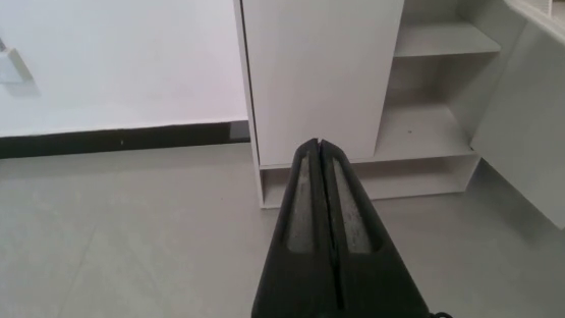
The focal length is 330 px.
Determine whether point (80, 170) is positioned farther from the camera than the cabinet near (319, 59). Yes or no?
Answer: Yes.
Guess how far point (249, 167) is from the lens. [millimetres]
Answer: Approximately 769 mm.
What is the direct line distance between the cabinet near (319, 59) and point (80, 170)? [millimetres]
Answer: Best guess: 608 mm.
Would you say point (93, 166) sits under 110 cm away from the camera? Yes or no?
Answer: Yes.
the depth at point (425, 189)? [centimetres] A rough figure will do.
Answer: It's 70 cm away.
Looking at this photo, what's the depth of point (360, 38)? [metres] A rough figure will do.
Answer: About 0.46 m.
